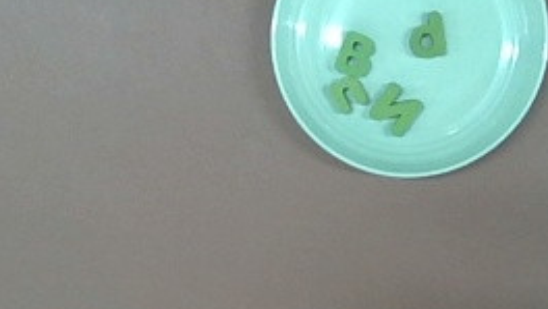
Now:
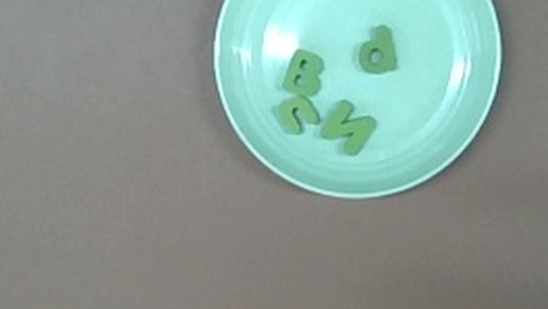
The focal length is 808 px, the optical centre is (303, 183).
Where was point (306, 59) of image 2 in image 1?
[358, 41]
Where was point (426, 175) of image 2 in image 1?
[471, 158]
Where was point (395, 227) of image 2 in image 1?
[436, 208]
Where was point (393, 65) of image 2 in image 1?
[442, 50]
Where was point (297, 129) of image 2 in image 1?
[347, 109]
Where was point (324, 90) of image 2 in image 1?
[374, 72]
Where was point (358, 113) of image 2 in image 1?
[406, 95]
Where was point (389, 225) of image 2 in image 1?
[430, 205]
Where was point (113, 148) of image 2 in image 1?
[165, 119]
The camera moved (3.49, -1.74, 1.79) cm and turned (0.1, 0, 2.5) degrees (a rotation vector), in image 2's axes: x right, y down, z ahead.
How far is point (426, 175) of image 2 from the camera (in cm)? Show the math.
Match in image 1: (471, 158)
Lens distortion: small
Without the rotation = (471, 158) rotated by (-0.1, 0, -2.5) degrees = (470, 152)
Disparity in x = 470 - 426 = 44 px
Pixels from centre = 470 - 303 = 167 px
Depth = (focal length × move right - pixels from centre × move ahead) / disparity = (808 × 3.49 - 167 × 1.79) / 44 = (2819.92 - 298.93) / 44 = 2520.99 / 44 = 57.3 cm
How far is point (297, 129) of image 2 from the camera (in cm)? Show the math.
Match in image 1: (347, 109)
Lens distortion: small
Without the rotation = (347, 109) rotated by (-0.1, 0, -2.5) degrees = (344, 109)
Disparity in x = 344 - 297 = 47 px
Pixels from centre = 344 - 303 = 41 px
Depth = (focal length × move right - pixels from centre × move ahead) / disparity = (808 × 3.49 - 41 × 1.79) / 47 = (2819.92 - 73.39) / 47 = 2746.53 / 47 = 58.4 cm
